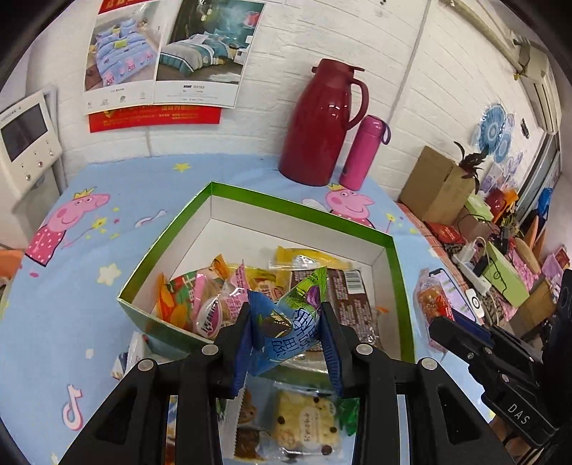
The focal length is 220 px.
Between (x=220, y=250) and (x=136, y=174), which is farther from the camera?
(x=136, y=174)

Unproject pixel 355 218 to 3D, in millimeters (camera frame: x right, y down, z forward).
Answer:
(142, -69, 438)

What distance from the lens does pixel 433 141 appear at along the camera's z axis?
615 mm

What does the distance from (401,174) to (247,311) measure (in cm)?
81.9

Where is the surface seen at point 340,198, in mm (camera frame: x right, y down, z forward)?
(123, -122, 487)

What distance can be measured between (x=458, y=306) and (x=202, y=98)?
68.6 centimetres

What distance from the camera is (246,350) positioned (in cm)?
8.9

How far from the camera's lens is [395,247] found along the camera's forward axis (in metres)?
0.281

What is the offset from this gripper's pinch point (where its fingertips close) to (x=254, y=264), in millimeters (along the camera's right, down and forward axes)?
(-43, -17, 164)

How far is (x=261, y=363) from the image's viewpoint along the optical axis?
0.101 metres

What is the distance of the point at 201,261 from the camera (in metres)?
0.276

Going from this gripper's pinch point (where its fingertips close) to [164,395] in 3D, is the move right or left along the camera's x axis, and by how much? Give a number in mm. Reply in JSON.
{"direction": "left", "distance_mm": 44}

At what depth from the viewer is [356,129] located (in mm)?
533

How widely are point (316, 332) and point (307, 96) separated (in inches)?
18.22

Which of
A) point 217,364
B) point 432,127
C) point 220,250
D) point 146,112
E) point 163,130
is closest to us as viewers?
point 217,364

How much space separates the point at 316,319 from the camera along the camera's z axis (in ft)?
0.325

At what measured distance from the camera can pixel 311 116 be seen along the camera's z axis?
39.9 centimetres

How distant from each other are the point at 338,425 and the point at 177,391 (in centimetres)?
16.8

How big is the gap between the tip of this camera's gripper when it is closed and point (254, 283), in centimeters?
9.9

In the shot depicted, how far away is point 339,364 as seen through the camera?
7.0cm

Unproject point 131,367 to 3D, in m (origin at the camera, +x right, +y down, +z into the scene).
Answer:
(-0.116, 0.086, 0.117)

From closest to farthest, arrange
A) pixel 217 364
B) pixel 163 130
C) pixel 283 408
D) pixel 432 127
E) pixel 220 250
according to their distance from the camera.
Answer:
pixel 217 364 < pixel 283 408 < pixel 220 250 < pixel 163 130 < pixel 432 127

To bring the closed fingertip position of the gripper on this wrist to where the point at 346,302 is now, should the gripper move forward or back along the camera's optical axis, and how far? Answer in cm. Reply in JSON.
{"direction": "forward", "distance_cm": 7.2}

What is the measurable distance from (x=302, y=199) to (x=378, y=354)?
0.400 m

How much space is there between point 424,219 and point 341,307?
0.693m

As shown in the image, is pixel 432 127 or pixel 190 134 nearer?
pixel 190 134
